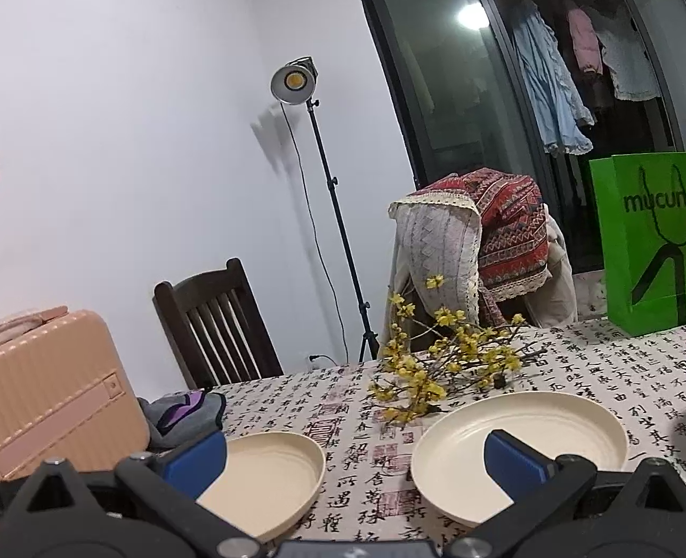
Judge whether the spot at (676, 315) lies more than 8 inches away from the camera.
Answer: Yes.
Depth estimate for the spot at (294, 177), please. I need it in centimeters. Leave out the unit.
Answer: 190.7
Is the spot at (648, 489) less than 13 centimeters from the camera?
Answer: Yes.
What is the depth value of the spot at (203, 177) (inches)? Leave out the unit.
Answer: 48.2
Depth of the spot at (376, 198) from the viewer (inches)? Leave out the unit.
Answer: 74.2
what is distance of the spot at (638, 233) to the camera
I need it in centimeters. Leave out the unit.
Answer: 46.5
